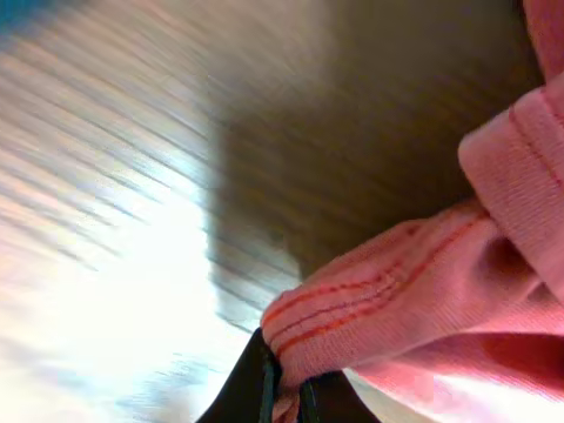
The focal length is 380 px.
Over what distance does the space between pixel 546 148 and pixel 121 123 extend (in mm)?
106

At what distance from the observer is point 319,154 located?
0.368 feet

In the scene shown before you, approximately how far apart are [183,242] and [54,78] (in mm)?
58

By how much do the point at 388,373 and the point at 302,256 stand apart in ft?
0.134

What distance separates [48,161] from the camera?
11.1 cm

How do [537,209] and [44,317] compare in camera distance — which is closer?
[537,209]

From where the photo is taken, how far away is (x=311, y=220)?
0.384 feet

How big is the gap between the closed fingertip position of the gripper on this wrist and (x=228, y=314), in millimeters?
34

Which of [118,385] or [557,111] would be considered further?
[118,385]

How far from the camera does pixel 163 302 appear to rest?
12.3 centimetres

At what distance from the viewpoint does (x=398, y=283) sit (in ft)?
0.277

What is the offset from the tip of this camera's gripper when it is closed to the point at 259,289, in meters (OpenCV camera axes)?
(-0.007, -0.009, 0.027)

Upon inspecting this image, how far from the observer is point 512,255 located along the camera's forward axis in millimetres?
87

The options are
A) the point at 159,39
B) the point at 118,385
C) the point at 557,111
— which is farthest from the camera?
the point at 118,385

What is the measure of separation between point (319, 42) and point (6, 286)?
12.1cm

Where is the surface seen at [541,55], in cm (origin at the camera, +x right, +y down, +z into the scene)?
(7.2, -4.3, 10.5)

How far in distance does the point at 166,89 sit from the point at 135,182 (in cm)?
2.8

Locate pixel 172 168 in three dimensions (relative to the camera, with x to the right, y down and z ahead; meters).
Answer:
(-0.032, -0.013, 0.112)

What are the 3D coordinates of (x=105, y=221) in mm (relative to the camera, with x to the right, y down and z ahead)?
(-53, 3, 116)

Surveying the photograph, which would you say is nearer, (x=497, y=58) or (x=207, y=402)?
(x=497, y=58)

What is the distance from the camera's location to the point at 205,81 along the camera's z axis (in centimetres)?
10.7

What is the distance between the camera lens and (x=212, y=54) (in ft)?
0.345

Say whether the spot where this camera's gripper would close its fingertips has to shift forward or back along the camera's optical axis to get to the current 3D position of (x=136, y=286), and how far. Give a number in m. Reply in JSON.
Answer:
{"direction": "forward", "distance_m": 0.026}

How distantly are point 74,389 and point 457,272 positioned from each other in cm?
12.8

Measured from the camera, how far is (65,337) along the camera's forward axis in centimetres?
12.5

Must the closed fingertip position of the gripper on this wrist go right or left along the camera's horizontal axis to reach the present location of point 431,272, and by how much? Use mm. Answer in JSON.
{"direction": "right", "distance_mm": 33}

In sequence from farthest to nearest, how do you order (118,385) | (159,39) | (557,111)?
1. (118,385)
2. (159,39)
3. (557,111)
